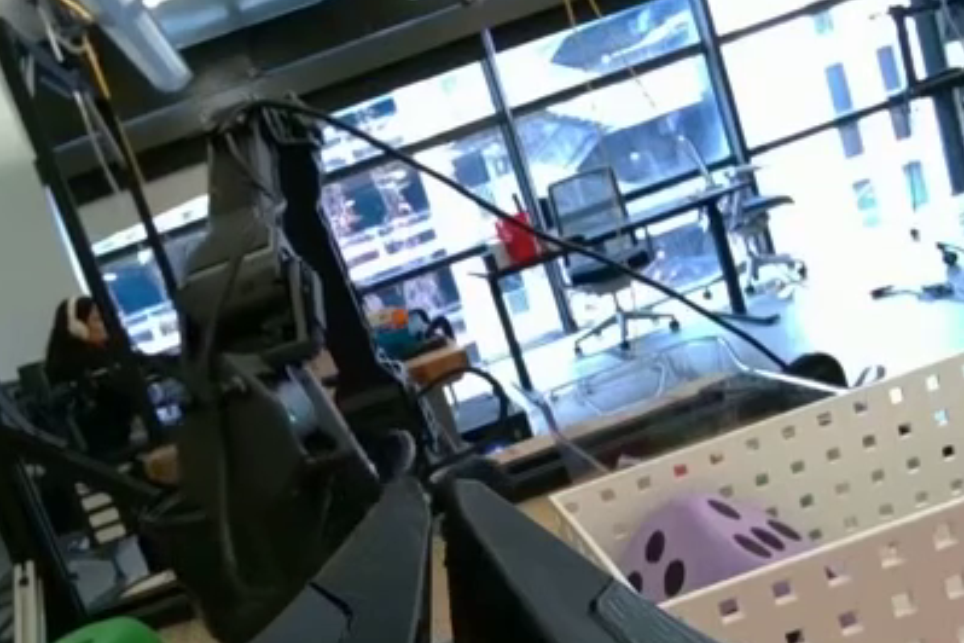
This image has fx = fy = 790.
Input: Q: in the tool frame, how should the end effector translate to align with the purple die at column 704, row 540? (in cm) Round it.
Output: 13 cm right and 13 cm down should do it.
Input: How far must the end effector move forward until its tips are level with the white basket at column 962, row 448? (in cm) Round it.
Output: Close to 28 cm.
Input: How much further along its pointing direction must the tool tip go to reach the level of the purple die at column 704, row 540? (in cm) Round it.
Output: 21 cm in the pointing direction.
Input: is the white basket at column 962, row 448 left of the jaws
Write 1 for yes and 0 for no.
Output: 0
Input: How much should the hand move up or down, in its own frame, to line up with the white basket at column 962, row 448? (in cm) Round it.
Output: The gripper's vertical error to the white basket at column 962, row 448, expressed in its own frame, is 12 cm down.
